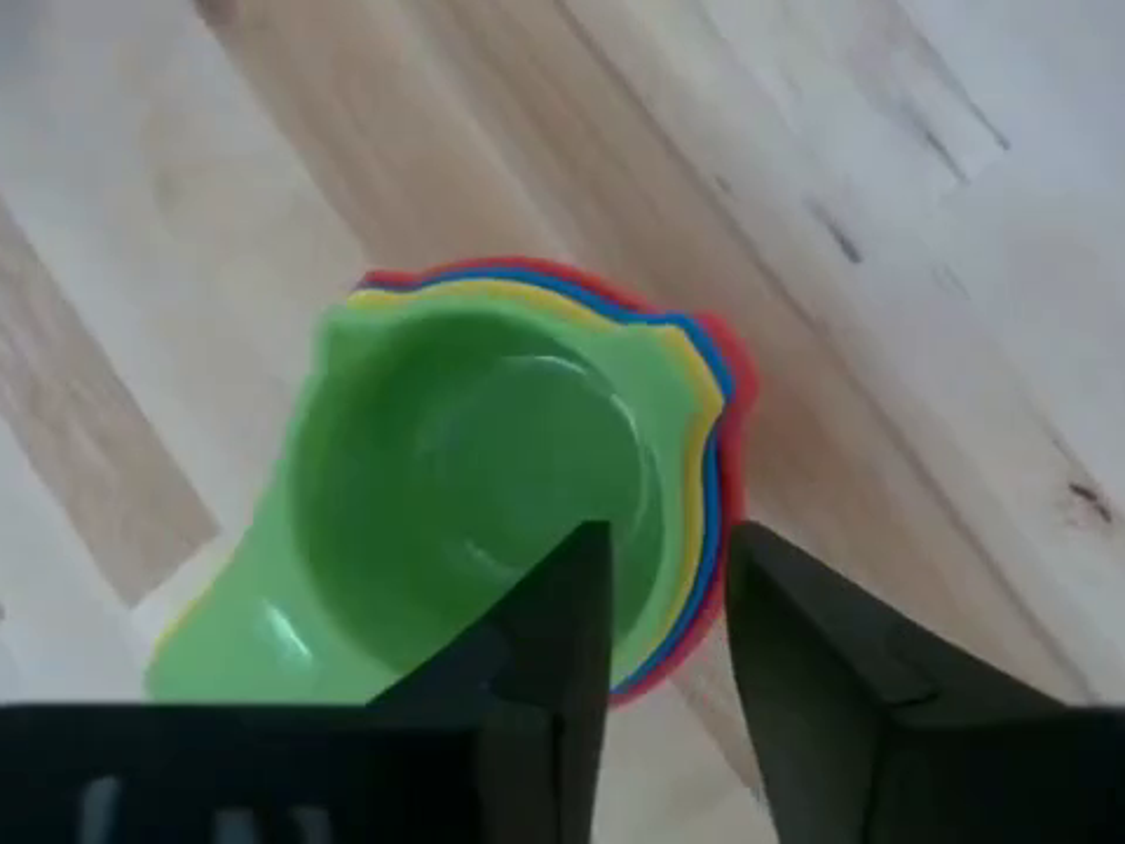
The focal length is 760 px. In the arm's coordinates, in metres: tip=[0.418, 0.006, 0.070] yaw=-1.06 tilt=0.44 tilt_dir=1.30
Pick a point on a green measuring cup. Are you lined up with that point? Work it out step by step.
Green measuring cup: pixel (474, 507)
Spot straight below the gripper: (684, 543)
Gap right in the picture: about -0.047 m
Gap up in the picture: about 0.000 m
Picture right, in the arm's axes = (cos(yaw), sin(yaw)) = (cos(-1.06), sin(-1.06)) = (0.489, -0.872)
Picture up, in the arm's axes = (-sin(yaw), cos(yaw)) = (0.872, 0.489)
Move = gap right * picture right + gap up * picture up = -0.047 * (0.489, -0.872) + 0.000 * (0.872, 0.489) = (-0.023, 0.041) m
Target = tip + move = (0.418, 0.006) + (-0.023, 0.041) = (0.395, 0.047) m
Distance to move = sqrt((-0.023)^2 + 0.041^2) = 0.047 m
Lined up (within 0.02 m)? 0.047 >= 0.02, so no
